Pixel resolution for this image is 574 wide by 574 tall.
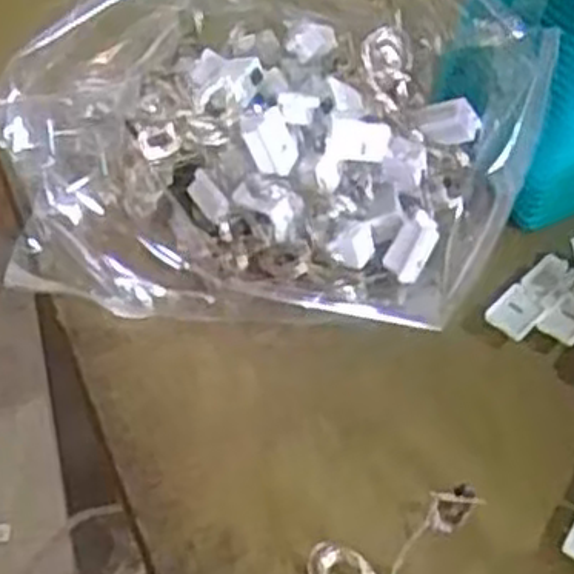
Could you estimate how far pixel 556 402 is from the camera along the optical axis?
1.441 ft

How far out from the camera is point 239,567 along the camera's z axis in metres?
0.383

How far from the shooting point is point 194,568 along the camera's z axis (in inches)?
15.05

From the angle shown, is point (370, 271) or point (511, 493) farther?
point (370, 271)

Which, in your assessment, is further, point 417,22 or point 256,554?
point 417,22

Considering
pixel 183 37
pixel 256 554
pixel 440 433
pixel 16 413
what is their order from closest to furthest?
pixel 256 554 < pixel 440 433 < pixel 183 37 < pixel 16 413

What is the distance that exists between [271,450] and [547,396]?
4.79 inches

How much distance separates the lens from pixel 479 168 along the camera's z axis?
17.65 inches

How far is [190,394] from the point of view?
43.0cm

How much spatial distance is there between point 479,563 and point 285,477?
0.261 feet

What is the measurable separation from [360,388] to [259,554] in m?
0.084

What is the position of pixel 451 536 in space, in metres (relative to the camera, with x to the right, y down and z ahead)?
(0.062, 0.092, 0.391)

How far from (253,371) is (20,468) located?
810 millimetres

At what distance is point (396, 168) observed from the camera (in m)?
0.465

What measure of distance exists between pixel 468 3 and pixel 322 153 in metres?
0.102

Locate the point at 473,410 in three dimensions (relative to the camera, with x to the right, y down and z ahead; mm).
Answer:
(79, 52, 436)

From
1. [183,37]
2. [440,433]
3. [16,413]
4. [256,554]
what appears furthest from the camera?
[16,413]

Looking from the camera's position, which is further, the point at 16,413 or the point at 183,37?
the point at 16,413

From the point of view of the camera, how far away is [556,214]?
504 millimetres

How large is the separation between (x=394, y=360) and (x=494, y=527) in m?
0.084

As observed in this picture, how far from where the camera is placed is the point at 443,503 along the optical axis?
393 millimetres

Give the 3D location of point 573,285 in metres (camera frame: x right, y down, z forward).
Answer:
(0.133, -0.001, 0.472)

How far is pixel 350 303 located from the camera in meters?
0.433
